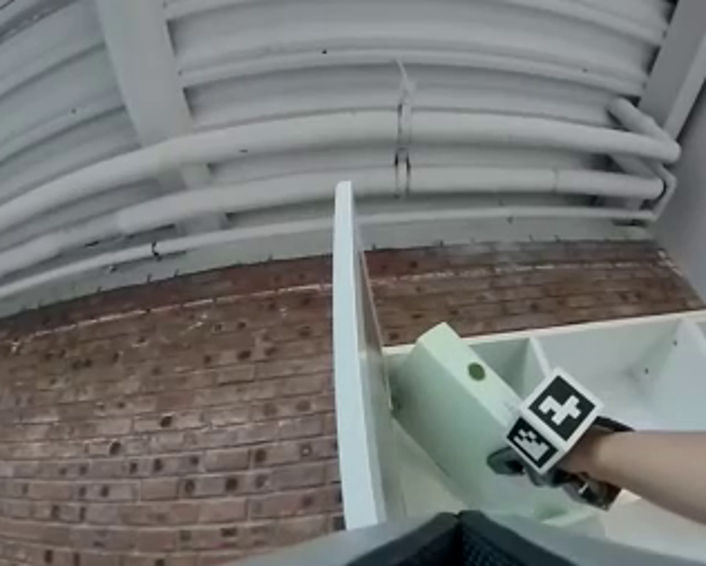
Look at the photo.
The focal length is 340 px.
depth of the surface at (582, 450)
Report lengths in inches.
The distance between the lens and the surface at (582, 450) is 10.3 in.

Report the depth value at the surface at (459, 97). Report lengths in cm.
In this image, the depth of the surface at (459, 97) is roughly 121.9 cm.

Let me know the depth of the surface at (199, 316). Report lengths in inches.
The surface at (199, 316) sits 44.0 in from the camera.

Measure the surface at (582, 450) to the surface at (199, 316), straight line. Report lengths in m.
The Euclidean distance from the surface at (582, 450) to the surface at (199, 316) measures 1.123 m.

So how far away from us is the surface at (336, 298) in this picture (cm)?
In camera coordinates, the surface at (336, 298) has a depth of 24.9 cm.

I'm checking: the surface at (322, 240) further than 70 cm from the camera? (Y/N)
Y.

